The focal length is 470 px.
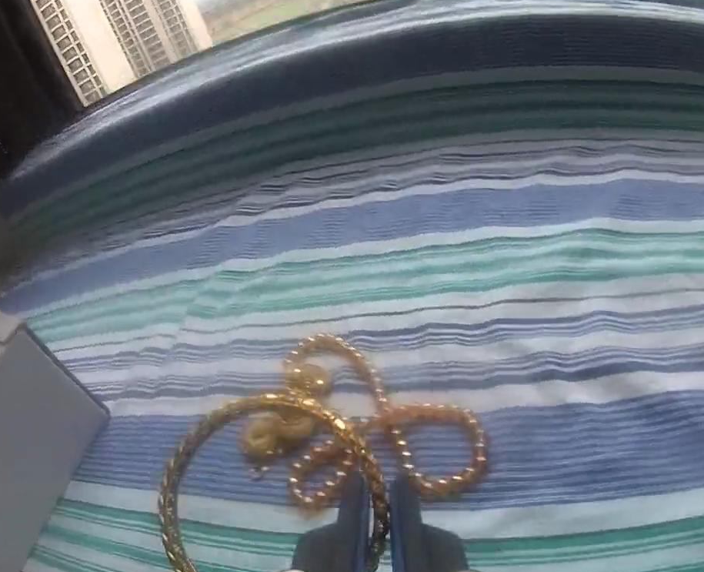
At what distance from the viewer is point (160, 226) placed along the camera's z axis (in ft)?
1.664

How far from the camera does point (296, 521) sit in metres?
0.218

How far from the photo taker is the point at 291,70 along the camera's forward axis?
0.463 metres

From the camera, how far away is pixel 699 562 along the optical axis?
0.140 metres

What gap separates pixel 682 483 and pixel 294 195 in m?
0.395

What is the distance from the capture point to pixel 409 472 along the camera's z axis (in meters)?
0.221

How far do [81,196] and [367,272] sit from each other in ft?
1.532

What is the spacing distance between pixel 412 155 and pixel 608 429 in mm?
319

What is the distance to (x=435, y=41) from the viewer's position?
423 millimetres

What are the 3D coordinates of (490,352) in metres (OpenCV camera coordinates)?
(0.079, 0.037, 0.261)

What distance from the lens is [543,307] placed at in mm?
274

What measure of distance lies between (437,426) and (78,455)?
0.836 ft

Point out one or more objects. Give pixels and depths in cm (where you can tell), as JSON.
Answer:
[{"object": "striped cloth", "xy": [615, 370], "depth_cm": 22.7}, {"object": "gold bangle", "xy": [200, 484]}, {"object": "gold chain", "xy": [422, 439]}]

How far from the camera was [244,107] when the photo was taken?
49.1cm

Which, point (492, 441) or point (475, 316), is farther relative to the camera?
point (475, 316)

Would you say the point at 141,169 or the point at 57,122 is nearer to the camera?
the point at 141,169

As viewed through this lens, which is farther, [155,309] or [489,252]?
[155,309]

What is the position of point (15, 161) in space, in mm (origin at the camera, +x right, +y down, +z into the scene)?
(-586, -244, 657)
